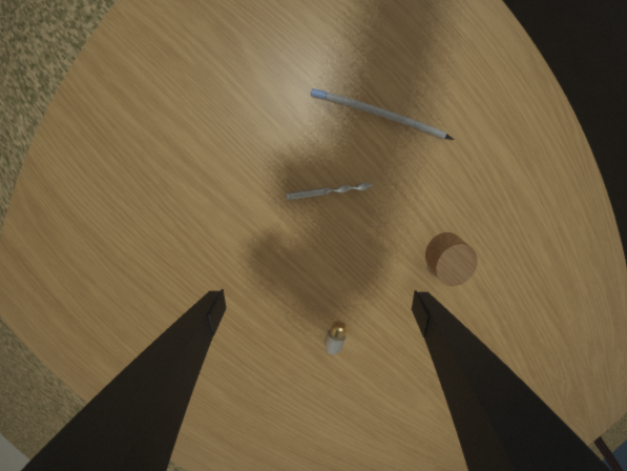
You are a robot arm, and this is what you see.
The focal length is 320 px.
1. Give an estimate of the distance between the spot at pixel (342, 76) and the plug seen at (335, 339). No need to be exact. Spell it out.
two hundred sixty-two millimetres
2. Is distance camera to the cylinder seen at (451, 259) smaller than 200 millimetres? (Y/N)
N
3. depth of the pen seen at (380, 113)
No need to be exact. Spell it out.
two hundred fifty-nine millimetres
4. The plug seen at (335, 339) is how far from the camera? No need to be exact. Spell it out.
three hundred twenty-five millimetres
5. Say the depth of the spot at pixel (209, 240). No need to be exact. Spell it out.
three hundred seven millimetres
